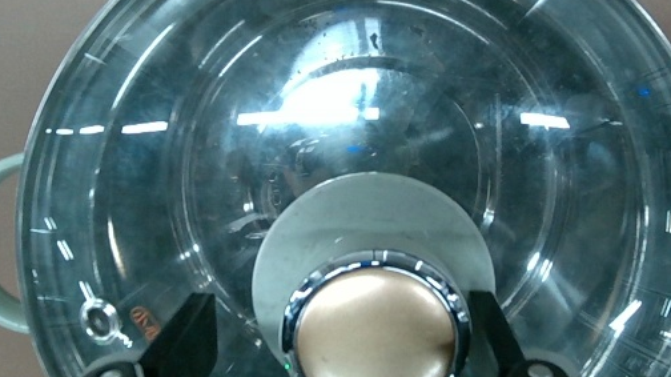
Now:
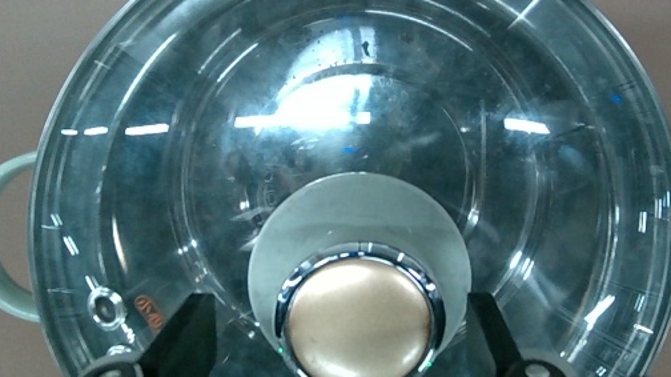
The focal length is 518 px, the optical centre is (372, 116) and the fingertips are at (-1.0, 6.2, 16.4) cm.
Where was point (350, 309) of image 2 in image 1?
[365, 324]
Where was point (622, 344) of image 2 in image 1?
[651, 353]
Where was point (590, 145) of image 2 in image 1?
[616, 143]
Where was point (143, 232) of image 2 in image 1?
[139, 238]
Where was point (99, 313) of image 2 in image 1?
[92, 326]
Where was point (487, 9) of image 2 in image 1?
out of view
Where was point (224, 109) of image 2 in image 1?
[225, 106]
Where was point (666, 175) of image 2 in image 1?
out of view
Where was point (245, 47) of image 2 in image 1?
[248, 39]
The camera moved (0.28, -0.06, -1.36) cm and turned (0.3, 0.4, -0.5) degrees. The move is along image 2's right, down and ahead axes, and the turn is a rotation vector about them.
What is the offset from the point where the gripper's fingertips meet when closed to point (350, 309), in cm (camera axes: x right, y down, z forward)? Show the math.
Same point in image 1: (365, 324)
Lens distortion: small
Without the rotation = (365, 324) rotated by (-0.3, -0.4, 0.5) degrees = (360, 327)
Disparity in y = 327 − 309 = 18 px
Pixels from centre = 327 − 116 = 211 px
Depth = (focal length × move down − pixels from centre × move ahead) ÷ disparity = (518 × (-0.06) − 211 × (-1.36)) ÷ 18 = (-31.08 − (-286.96)) ÷ 18 = 255.88 ÷ 18 = 14.2 cm
Right of the camera = (x − centre x) × depth ÷ focal length = (350 − 372) × 14.2 ÷ 518 = -0.6 cm
Down from the camera = (y − centre y) × depth ÷ focal length = (309 − 116) × 14.2 ÷ 518 = 5.3 cm
Offset = (right, down, depth) − fingertips = (-0.6, 5.3, 14.2) − (-1.0, 6.2, 16.4) = (0.4, -0.9, -2.2) cm
Between the fingers? maybe
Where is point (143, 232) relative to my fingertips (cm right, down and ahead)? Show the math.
Same point in image 1: (139, 238)
Lens distortion: small, but the parallax is too slight for a reliable depth
Depth by eye ≈ 19.7 cm
Right of the camera = (x − centre x) × depth ÷ focal length = (143 − 372) × 19.7 ÷ 518 = -8.7 cm
Down from the camera = (y − centre y) × depth ÷ focal length = (232 − 116) × 19.7 ÷ 518 = 4.4 cm
Offset = (right, down, depth) − fingertips = (-8.7, 4.4, 19.7) − (-1.0, 6.2, 16.4) = (-7.7, -1.8, 3.3) cm
Between the fingers? no
